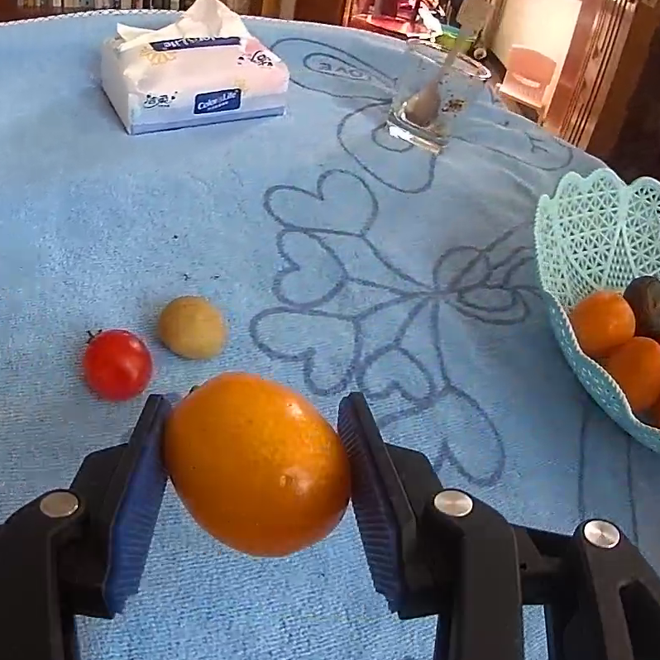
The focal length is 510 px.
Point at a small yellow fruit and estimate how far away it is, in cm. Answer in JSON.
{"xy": [193, 330], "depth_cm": 20.3}
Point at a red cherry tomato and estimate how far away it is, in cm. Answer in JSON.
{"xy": [116, 360], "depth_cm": 18.2}
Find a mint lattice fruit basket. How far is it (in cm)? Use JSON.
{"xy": [602, 229], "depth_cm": 27.7}
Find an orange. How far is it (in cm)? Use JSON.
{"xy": [258, 464], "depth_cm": 9.2}
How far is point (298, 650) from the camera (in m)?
0.130
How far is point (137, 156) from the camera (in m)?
0.313
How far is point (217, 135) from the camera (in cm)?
34.3
